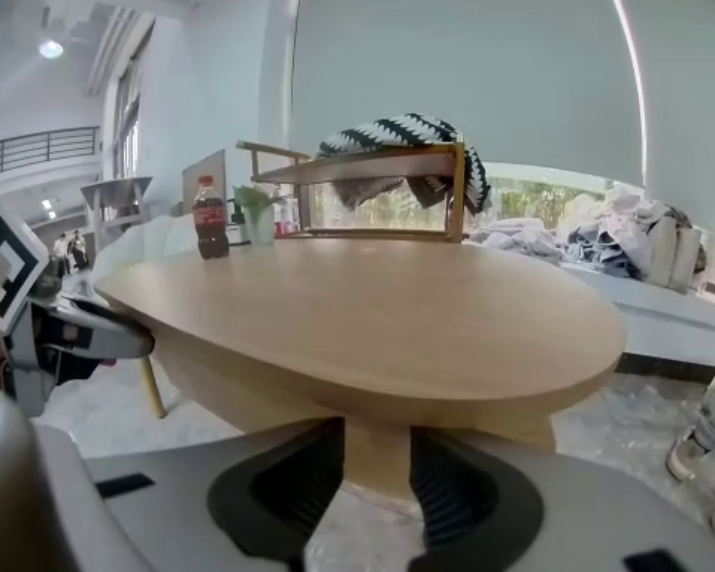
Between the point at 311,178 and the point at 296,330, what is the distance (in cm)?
80.3

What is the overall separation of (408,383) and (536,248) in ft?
2.688

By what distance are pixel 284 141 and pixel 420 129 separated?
102.1 cm

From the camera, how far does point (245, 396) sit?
0.393 ft

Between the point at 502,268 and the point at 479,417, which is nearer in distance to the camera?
the point at 479,417

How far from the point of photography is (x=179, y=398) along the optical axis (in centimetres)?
61.2

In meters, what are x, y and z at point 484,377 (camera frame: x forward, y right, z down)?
(0.081, 0.053, 0.038)

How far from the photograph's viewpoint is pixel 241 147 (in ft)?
2.191

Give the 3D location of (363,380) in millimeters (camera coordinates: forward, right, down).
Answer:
(82, 2, 36)

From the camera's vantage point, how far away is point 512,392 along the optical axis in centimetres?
7.0

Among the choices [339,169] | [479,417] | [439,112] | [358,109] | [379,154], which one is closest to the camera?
[479,417]

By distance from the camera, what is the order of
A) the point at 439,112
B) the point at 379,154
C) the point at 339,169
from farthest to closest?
the point at 439,112
the point at 339,169
the point at 379,154

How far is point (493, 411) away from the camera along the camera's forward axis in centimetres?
7.0

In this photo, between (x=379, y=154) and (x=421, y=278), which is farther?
(x=379, y=154)

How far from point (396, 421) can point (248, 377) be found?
0.276ft

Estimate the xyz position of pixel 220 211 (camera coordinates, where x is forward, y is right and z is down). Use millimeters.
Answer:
(408, -270, -150)

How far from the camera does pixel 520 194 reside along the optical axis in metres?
0.945

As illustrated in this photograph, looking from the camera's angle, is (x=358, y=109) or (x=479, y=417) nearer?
(x=479, y=417)

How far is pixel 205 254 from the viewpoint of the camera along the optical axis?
16.40 inches

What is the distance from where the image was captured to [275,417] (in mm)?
115

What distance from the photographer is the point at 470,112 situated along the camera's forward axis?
740mm

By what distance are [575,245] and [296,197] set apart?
51.97 inches

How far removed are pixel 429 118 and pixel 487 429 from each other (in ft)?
2.052
